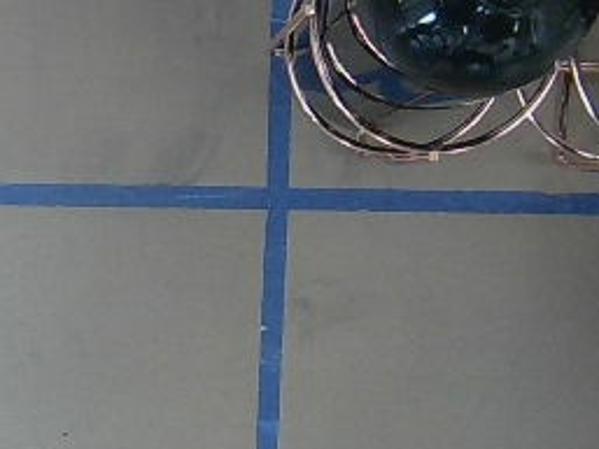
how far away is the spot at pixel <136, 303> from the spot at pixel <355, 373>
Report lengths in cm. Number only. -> 10.4
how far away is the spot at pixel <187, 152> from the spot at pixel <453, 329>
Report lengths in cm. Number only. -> 14.4
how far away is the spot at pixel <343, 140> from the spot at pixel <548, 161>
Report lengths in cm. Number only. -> 10.2
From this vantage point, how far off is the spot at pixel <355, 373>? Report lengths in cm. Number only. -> 49.2
